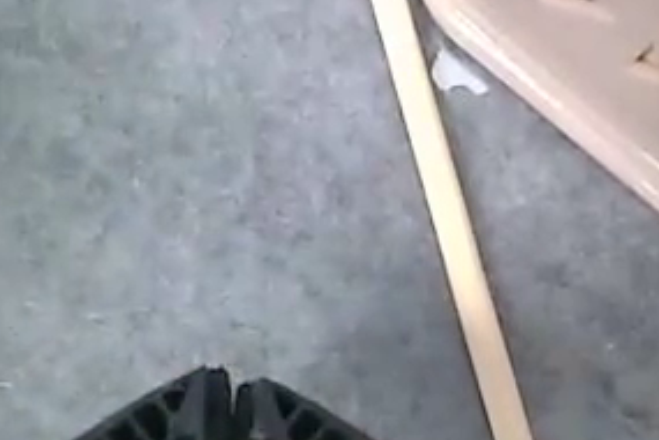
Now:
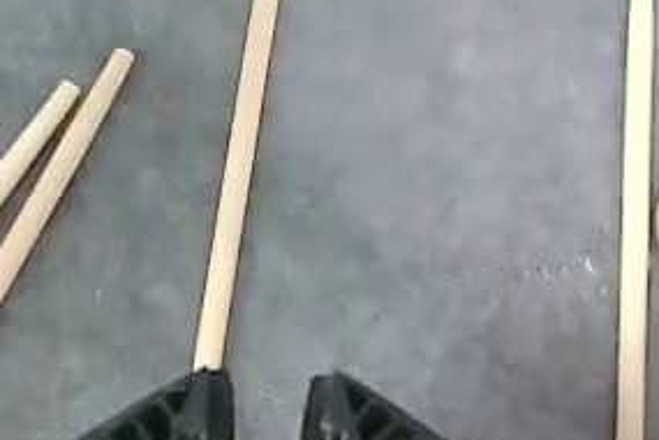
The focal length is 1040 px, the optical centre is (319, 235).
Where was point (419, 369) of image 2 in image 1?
[178, 281]
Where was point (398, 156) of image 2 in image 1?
[66, 23]
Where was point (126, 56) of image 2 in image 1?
out of view
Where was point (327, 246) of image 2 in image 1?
[10, 170]
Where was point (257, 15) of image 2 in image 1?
out of view
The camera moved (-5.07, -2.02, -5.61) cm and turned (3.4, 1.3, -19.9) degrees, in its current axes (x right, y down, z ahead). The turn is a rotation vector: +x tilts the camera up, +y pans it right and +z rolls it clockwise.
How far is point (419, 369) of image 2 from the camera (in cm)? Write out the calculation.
Same point in image 1: (178, 281)
Lens distortion: small
With the camera's turn undone = (178, 281) rotated by (-3.4, -1.3, 19.9) degrees = (136, 287)
Shift in x = 136 − 419 = -283 px
Pixels from centre = 136 − 319 = -183 px
Depth = (focal length × move right − pixels from centre × move ahead) ÷ shift = (1040 × (-5.07) − (-183) × (-5.61)) ÷ (-283) = (-5272.8 − 1026.63) ÷ (-283) = -6299.43 ÷ (-283) = 22.3 cm
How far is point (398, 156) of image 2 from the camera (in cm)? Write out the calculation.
Same point in image 1: (66, 23)
Lens distortion: small
With the camera's turn undone = (66, 23) rotated by (-3.4, -1.3, 19.9) degrees = (121, 8)
Shift in x = 121 − 398 = -277 px
Pixels from centre = 121 − 319 = -198 px
Depth = (focal length × move right − pixels from centre × move ahead) ÷ shift = (1040 × (-5.07) − (-198) × (-5.61)) ÷ (-277) = (-5272.8 − 1110.78) ÷ (-277) = -6383.58 ÷ (-277) = 23.0 cm
